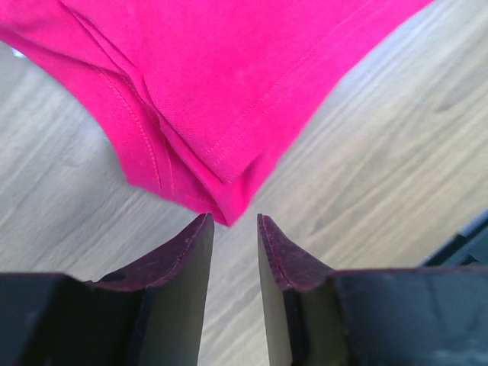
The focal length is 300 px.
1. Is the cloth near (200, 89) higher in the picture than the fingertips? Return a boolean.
true
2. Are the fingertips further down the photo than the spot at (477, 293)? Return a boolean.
false
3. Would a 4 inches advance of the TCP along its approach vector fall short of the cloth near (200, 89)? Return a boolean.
false
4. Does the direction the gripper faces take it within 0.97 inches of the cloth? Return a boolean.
false
